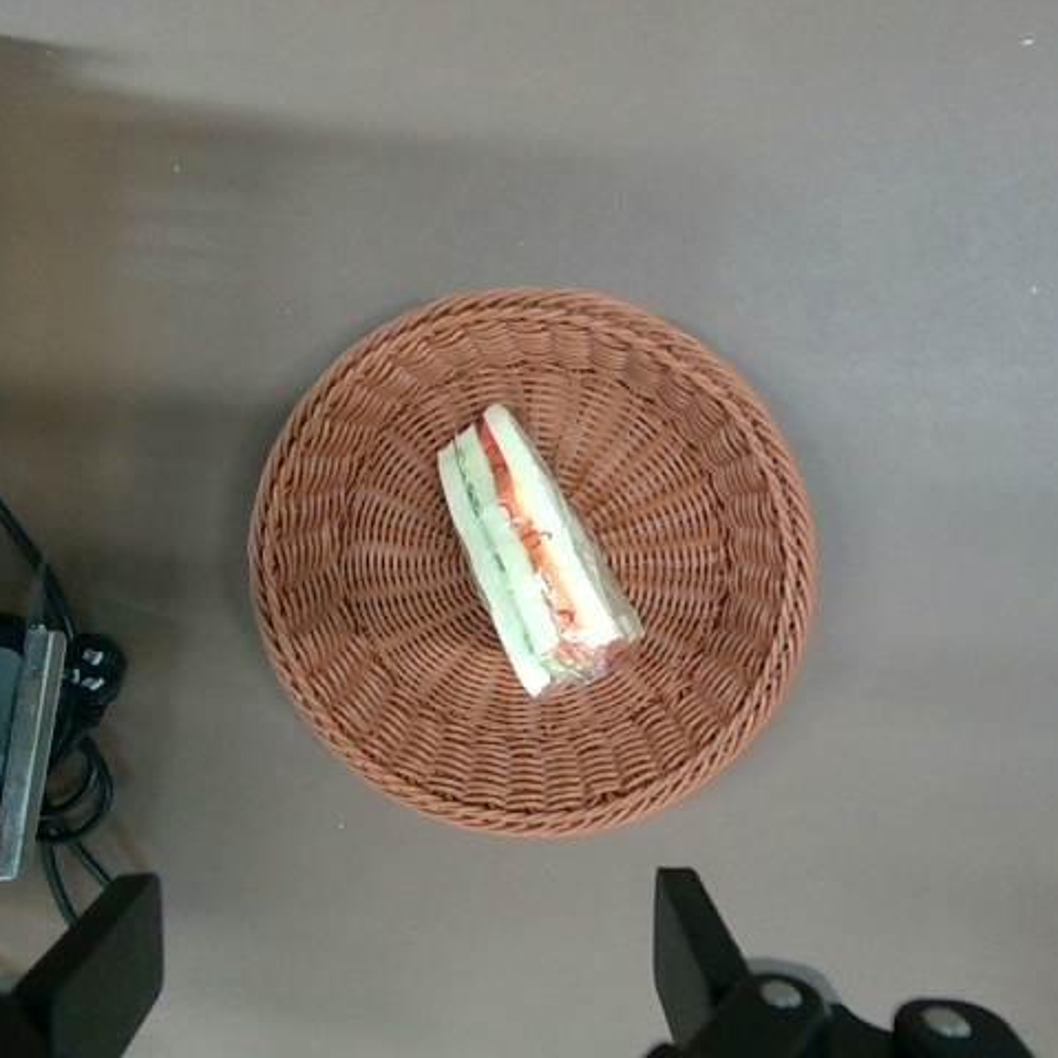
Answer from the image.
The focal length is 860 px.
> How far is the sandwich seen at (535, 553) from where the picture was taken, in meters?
0.397 meters
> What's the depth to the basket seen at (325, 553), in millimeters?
487 millimeters
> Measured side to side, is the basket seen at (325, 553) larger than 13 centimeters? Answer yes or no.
yes
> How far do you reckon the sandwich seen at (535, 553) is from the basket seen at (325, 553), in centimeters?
14.9 centimeters
